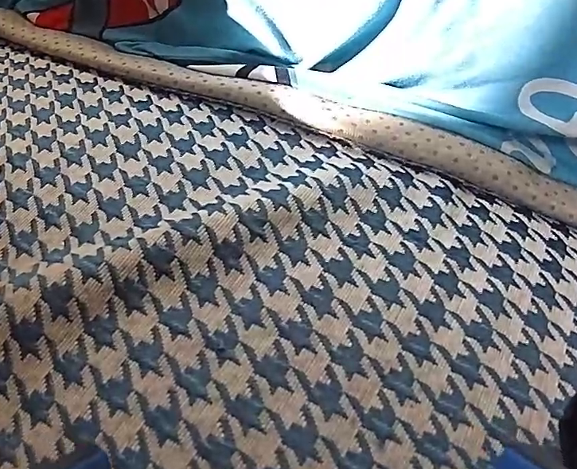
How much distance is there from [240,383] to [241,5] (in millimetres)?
280

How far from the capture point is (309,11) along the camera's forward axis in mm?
386

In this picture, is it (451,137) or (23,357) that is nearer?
(23,357)

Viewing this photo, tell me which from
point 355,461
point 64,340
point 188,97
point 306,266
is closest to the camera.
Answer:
point 355,461

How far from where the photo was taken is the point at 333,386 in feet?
0.781

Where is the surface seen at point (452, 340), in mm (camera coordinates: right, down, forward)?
(74, 47, 259)

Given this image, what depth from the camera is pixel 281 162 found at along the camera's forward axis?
344 millimetres

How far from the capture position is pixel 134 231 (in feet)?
0.949

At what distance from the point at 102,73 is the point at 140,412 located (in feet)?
0.903

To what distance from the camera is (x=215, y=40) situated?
0.414m

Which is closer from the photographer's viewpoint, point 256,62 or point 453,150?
point 453,150

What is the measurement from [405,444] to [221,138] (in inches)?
8.35

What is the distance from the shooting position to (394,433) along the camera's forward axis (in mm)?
224

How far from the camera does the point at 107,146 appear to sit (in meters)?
0.339

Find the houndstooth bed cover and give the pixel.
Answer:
(259, 305)

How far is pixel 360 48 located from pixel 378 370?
22.8 centimetres

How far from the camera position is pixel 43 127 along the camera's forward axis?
34.9 cm

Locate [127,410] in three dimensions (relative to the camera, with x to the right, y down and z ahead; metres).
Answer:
(-0.064, 0.068, 0.220)
